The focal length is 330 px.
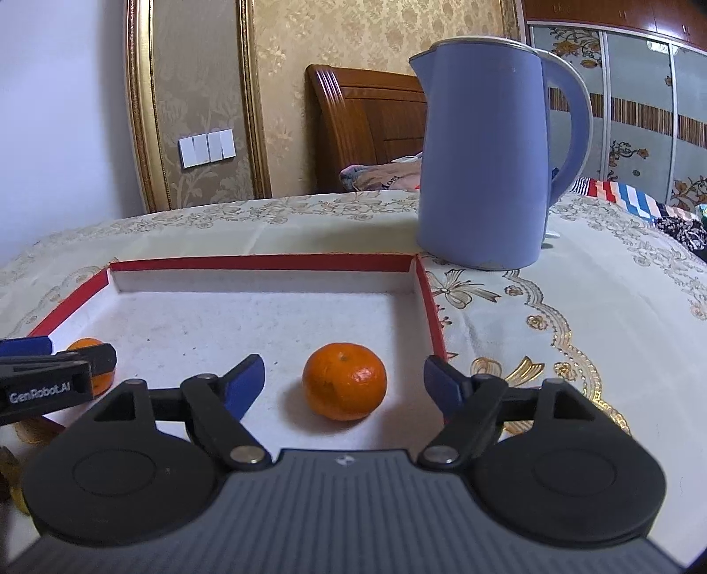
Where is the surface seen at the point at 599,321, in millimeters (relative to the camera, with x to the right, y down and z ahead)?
(213, 34, 213)

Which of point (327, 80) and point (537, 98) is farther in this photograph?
point (327, 80)

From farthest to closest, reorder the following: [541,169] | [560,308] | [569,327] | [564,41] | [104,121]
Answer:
1. [564,41]
2. [104,121]
3. [541,169]
4. [560,308]
5. [569,327]

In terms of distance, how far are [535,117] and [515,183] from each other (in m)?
0.072

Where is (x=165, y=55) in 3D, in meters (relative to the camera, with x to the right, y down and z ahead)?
(-0.513, -0.642, 0.669)

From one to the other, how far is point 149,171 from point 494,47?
0.875 m

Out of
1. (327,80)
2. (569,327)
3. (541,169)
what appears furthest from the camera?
(327,80)

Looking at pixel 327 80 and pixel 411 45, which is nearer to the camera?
pixel 327 80

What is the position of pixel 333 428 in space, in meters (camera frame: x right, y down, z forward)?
(-0.006, 0.078, 0.161)

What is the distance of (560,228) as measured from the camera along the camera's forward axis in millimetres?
391

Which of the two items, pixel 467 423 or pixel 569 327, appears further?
pixel 569 327

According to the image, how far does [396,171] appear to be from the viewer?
3.501 ft

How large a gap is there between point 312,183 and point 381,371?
1138 mm

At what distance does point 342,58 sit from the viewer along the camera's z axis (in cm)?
110.6

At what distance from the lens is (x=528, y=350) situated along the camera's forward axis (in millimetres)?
198

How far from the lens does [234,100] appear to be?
0.869m

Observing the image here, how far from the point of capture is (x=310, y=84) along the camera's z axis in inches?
41.87

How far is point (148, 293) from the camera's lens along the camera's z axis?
294 mm

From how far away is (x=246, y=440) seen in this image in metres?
0.062

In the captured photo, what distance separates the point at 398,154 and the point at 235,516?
140.4 centimetres

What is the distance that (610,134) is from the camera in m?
2.119

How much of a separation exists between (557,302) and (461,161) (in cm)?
15.7

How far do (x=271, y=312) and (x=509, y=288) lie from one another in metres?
0.208
